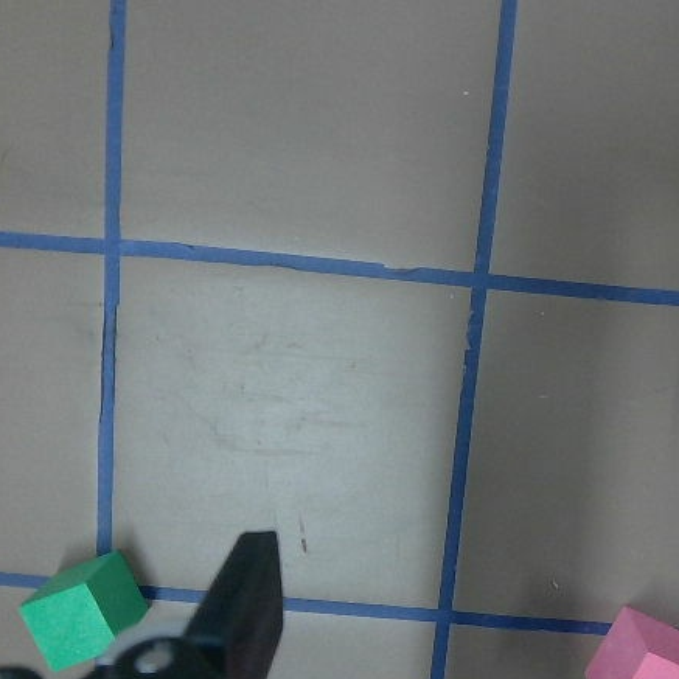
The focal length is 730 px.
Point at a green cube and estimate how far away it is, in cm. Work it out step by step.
Location: (78, 612)
Endpoints: (64, 570), (103, 648)
Apparent size = sqrt((103 - 64)^2 + (648 - 570)^2) = 87 px
True size: about 5.9 cm
Distance = focal length * true size / apparent size = 730 * 5.9 / 87 = 49.5 cm
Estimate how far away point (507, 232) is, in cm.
46.6
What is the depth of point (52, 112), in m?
0.45
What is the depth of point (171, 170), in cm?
45.4
